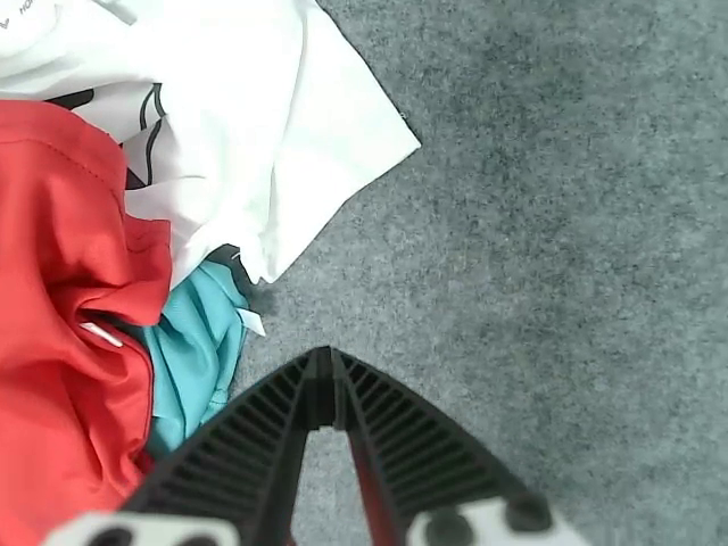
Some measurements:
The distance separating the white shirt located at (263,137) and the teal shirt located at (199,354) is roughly 9 cm.
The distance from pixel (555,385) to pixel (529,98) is 12 cm.
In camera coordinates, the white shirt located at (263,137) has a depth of 20 cm.
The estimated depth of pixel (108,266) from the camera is 17 cm.
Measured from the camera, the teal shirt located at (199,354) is 21 cm away.
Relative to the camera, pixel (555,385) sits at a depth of 22 cm.
